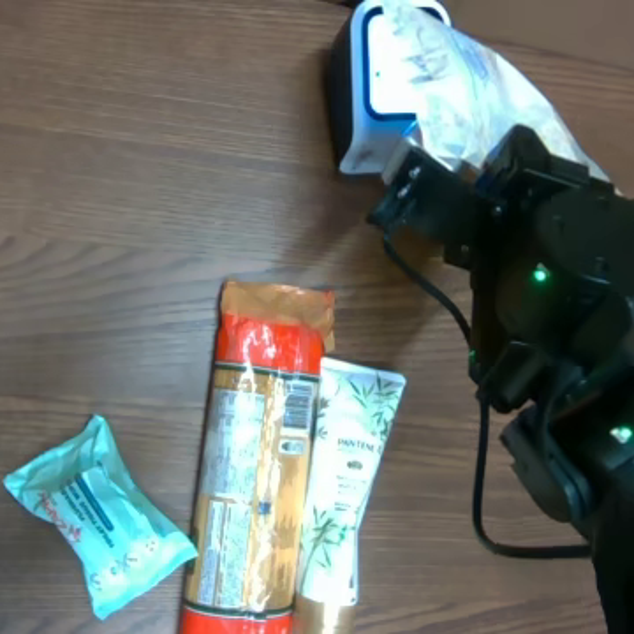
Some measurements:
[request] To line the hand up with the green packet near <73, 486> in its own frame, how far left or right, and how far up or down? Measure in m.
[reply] You'd move 0.14 metres left and 0.21 metres down.
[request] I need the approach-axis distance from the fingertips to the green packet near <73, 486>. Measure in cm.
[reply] Around 24 centimetres forward.
